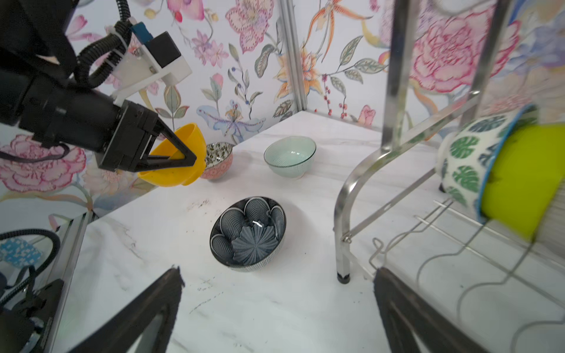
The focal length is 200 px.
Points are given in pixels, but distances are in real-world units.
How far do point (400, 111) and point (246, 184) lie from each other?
35.3 cm

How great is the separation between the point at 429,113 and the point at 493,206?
1.068 ft

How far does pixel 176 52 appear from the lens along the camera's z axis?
0.226 m

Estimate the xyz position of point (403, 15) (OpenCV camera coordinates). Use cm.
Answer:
(9.4, -10.4, 14.3)

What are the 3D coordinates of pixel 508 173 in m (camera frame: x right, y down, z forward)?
(0.211, 0.006, 0.178)

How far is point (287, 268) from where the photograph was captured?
0.287 metres

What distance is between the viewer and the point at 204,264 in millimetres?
323

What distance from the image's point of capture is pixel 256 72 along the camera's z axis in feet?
2.162

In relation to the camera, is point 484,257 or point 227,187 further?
point 227,187

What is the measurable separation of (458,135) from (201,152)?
33.3 centimetres

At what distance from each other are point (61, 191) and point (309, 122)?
69.5cm

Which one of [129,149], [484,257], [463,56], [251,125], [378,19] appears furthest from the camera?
[251,125]

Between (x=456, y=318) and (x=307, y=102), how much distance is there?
0.682 meters

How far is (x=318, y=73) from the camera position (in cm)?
65.6

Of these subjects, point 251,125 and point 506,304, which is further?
point 251,125

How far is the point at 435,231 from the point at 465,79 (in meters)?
0.289

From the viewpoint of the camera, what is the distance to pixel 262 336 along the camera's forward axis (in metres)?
0.231

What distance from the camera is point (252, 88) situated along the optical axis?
672 millimetres

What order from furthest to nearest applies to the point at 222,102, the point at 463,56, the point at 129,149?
the point at 222,102
the point at 463,56
the point at 129,149

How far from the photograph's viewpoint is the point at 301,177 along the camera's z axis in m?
0.436

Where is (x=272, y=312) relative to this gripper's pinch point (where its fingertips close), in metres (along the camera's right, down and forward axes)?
(-0.002, 0.121, 0.154)

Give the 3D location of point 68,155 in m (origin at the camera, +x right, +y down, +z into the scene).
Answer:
(-0.503, -0.027, 0.480)

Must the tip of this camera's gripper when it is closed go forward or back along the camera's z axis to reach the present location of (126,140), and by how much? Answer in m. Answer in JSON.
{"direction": "forward", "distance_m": 0.098}

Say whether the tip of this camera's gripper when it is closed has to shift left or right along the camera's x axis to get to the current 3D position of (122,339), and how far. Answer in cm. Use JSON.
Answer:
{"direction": "left", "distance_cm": 4.6}

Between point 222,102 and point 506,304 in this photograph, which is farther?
point 222,102

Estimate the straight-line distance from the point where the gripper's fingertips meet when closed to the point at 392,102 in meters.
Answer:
0.166

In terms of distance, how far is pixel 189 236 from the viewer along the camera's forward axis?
37.8 centimetres
